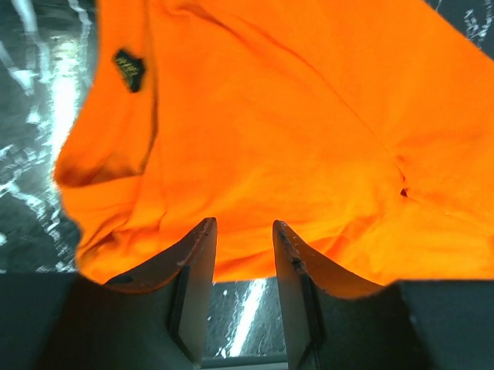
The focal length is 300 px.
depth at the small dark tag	150 millimetres.
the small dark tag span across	13 millimetres.
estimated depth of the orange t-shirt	190 millimetres.
